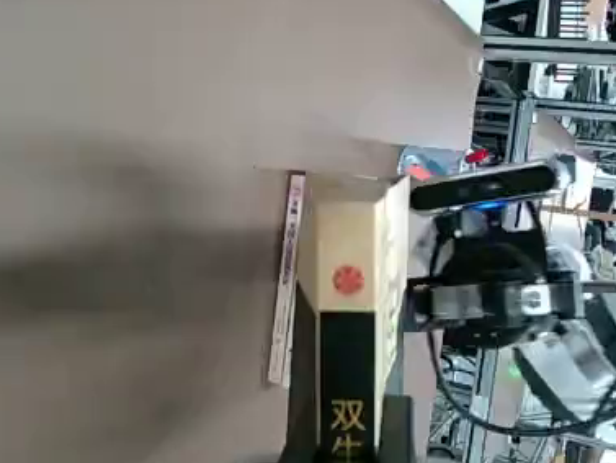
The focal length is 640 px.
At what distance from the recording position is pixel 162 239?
529 mm

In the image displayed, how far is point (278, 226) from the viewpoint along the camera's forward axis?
0.680 meters

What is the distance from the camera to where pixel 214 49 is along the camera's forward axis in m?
0.548

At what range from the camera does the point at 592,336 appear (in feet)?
1.371

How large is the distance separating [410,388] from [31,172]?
882 mm

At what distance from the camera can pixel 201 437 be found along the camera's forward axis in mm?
619

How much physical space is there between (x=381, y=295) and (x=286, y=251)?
0.580 meters

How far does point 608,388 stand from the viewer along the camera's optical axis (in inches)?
16.33

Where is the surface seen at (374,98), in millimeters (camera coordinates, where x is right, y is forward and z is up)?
(90, 841, 177)

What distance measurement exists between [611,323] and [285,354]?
0.379 metres

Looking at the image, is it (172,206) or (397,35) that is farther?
(397,35)

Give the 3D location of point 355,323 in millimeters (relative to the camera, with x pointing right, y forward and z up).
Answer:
(9, 114, -16)

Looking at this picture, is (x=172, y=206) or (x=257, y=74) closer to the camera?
(x=172, y=206)

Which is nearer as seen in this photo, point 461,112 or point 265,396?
point 265,396

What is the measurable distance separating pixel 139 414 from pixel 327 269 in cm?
47.0

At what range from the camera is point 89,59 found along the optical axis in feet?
1.446

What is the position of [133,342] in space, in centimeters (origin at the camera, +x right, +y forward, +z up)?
(-13.5, 51.8, -8.7)

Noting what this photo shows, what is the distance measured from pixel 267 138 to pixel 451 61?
57.6cm

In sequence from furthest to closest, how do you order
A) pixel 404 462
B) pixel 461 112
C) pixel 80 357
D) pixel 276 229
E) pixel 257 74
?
pixel 461 112 > pixel 276 229 > pixel 257 74 > pixel 80 357 > pixel 404 462

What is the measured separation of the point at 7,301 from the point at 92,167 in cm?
10.3

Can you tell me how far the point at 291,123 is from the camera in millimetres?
672

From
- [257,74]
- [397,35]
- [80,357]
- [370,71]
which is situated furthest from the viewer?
[397,35]

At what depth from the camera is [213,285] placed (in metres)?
0.597
